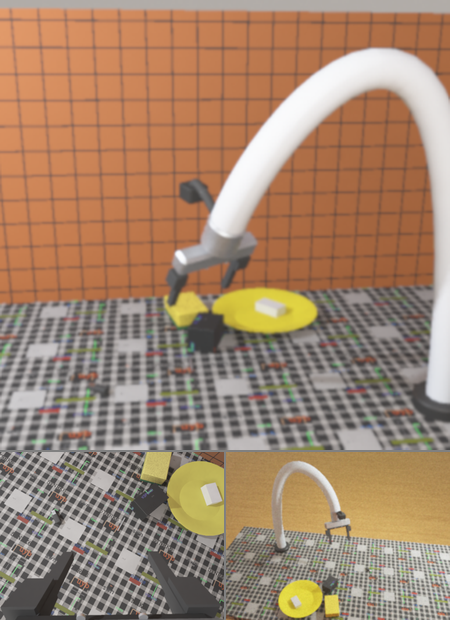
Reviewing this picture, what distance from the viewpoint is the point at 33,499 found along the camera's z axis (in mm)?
319

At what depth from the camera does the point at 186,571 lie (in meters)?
0.315

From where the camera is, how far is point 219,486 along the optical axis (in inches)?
13.63

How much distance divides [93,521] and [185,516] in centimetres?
24.4

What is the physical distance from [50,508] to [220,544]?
45.8cm

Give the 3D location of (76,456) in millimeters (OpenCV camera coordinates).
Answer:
(-97, -219, 342)

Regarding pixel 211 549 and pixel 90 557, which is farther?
pixel 211 549

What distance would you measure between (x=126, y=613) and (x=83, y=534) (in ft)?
0.715

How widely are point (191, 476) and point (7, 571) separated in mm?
532

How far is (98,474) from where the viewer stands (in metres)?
0.339

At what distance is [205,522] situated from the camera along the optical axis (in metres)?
0.330

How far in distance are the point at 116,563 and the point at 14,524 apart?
0.271 meters

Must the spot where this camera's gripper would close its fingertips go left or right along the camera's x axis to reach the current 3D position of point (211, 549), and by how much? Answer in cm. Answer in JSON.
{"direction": "right", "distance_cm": 26.4}

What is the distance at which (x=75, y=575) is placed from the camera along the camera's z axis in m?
0.299

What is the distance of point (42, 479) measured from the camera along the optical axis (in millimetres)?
328

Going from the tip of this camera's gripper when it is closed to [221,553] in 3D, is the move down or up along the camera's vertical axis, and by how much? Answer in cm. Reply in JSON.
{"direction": "down", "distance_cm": 2.5}

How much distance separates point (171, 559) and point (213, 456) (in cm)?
64.5

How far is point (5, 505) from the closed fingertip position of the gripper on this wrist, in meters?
0.329

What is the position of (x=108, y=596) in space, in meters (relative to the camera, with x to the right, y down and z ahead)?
(-0.007, 0.144, 0.296)

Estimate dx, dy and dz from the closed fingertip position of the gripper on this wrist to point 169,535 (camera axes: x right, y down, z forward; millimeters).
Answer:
(153, -24, 180)

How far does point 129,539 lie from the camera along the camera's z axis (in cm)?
31.8

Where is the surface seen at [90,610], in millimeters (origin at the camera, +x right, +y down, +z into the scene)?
(-51, 174, 290)

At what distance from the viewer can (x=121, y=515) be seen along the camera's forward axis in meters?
0.326
